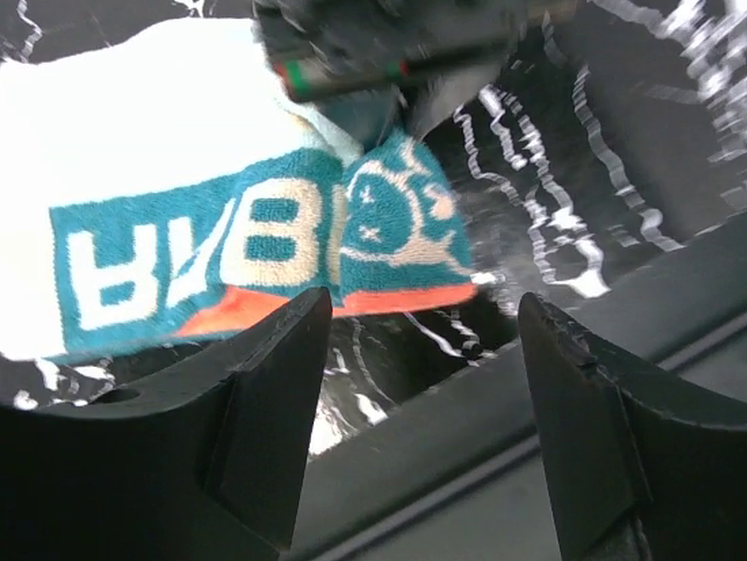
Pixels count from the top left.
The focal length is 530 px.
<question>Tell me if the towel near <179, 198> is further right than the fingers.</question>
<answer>no</answer>
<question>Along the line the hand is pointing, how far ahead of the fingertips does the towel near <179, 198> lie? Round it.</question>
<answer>7 centimeters</answer>
